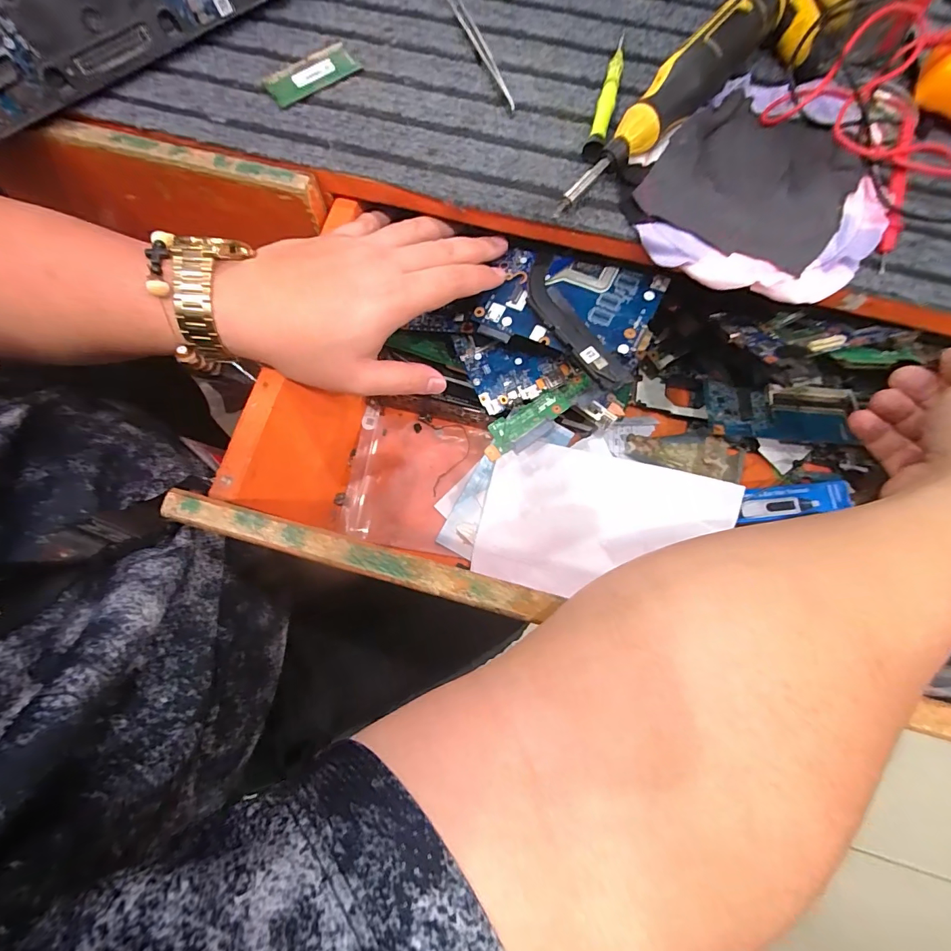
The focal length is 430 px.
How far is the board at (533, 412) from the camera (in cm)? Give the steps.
Opposite edges: (487, 452), (592, 382)
True size across the view ≈ 10.2 cm
Size in the image = √((592 - 487)² + (452 - 382)²) = 126 px
Depth = focal length · true size / size in the image = 430 · 10.2 / 126 = 34.8 cm
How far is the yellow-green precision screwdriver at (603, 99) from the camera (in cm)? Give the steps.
Opposite edges: (623, 36), (587, 162)
True size across the view ≈ 9.1 cm
Size in the image = √((623 - 587)² + (162 - 36)²) = 131 px
Depth = focal length · true size / size in the image = 430 · 9.1 / 131 = 29.9 cm
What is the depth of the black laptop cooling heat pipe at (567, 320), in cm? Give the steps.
Opposite edges: (532, 263), (617, 390)
True size across the view ≈ 10.7 cm
Size in the image = √((617 - 532)² + (390 - 263)²) = 153 px
Depth = focal length · true size / size in the image = 430 · 10.7 / 153 = 30.1 cm
